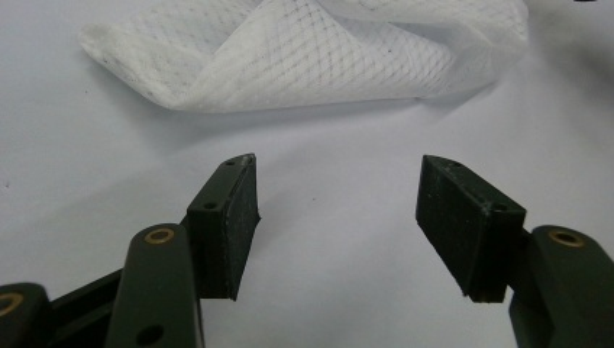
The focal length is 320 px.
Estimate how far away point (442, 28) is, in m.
0.174
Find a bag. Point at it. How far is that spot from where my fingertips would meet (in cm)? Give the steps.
Where the fingertips would meet: pixel (335, 179), depth ≈ 11.2 cm
Bag: pixel (312, 54), depth ≈ 14.7 cm
Ahead = object depth − fingertip depth = 14.7 − 11.2 = 3.5 cm
Right of the fingertips ≈ -0.8 cm
Down from the fingertips ≈ -5.8 cm
Total distance = √(ahead² + right² + down²) = √(3.5² + (-0.8)² + (-5.8)²) = 6.8 cm
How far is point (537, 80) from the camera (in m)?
0.252
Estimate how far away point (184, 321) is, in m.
0.050
